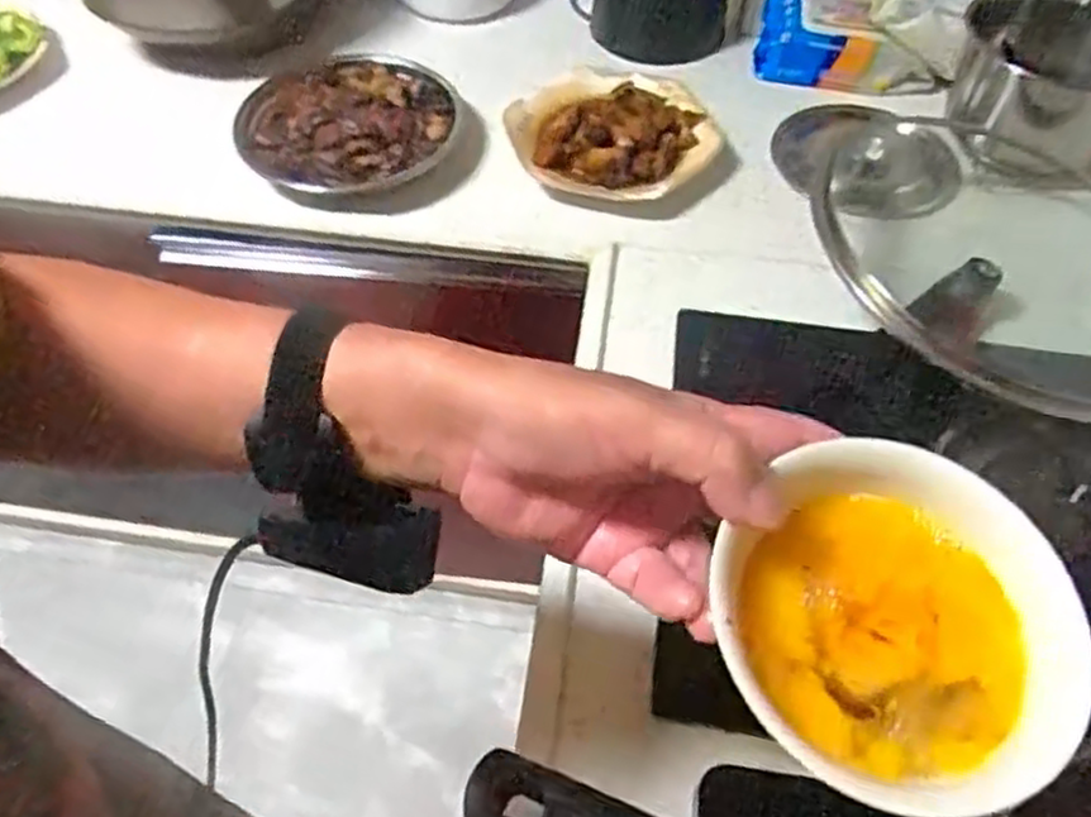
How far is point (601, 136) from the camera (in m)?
0.843
